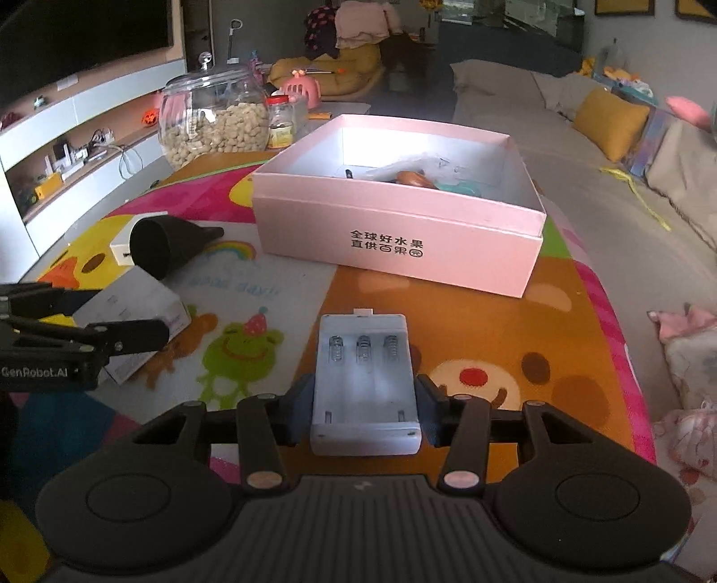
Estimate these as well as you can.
farther target (pixel <500, 384>, pixel <527, 80>)	Pixel <527, 80>
pixel <112, 435> range from camera	137 mm
which farther pixel <167, 58> or pixel <458, 297>	Pixel <167, 58>
pixel <308, 22> compared to pixel <483, 226>, nearer	Pixel <483, 226>
pixel <112, 435> / pixel <483, 226> distance	252 mm
distance pixel <458, 297> to pixel <308, 22>	2727 mm
